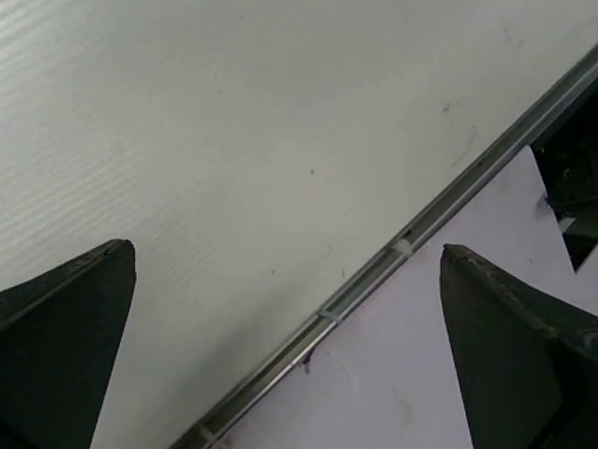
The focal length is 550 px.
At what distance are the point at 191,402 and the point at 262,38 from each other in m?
0.197

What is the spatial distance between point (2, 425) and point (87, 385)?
0.033 meters

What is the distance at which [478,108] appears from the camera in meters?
0.370

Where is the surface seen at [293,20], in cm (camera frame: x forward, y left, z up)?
(29.7, 0.3, 11.3)

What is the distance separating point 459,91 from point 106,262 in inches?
11.54

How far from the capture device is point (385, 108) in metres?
0.333

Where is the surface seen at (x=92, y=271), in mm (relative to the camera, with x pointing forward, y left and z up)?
(124, 46, -10)

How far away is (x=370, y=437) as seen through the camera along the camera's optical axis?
347 mm

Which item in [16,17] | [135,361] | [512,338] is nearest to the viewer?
[512,338]

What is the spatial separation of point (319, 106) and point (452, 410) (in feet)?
0.744

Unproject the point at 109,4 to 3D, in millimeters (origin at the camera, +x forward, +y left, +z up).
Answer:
(251, 89, 103)

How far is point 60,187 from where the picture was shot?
25.0 centimetres

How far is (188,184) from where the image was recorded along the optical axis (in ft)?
0.915

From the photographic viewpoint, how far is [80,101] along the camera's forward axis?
0.821 ft

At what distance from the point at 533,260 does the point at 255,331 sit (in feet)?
0.736

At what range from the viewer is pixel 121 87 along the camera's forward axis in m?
0.258

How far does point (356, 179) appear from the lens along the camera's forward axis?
32.8 centimetres

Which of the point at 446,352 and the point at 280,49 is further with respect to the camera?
the point at 446,352

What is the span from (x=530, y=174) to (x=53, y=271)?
355 mm

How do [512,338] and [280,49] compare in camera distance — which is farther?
[280,49]

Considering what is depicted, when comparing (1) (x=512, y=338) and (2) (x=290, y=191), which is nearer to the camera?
(1) (x=512, y=338)

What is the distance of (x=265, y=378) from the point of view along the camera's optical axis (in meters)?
0.310

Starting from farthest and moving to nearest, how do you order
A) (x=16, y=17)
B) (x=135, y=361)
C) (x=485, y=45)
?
1. (x=485, y=45)
2. (x=135, y=361)
3. (x=16, y=17)
